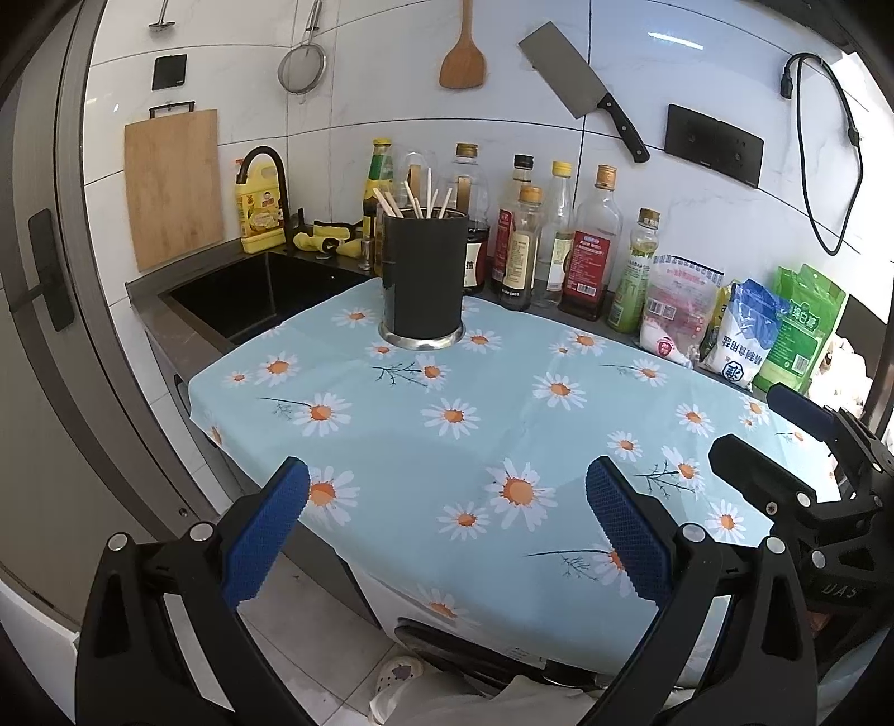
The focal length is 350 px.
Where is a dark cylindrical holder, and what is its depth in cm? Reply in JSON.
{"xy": [423, 253], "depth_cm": 37.2}
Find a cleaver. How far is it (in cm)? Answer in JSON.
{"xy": [585, 99], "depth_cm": 39.9}
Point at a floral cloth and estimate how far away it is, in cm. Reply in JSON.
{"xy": [448, 462], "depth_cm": 28.9}
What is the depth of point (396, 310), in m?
0.417
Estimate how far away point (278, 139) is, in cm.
73.6
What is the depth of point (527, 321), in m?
0.517
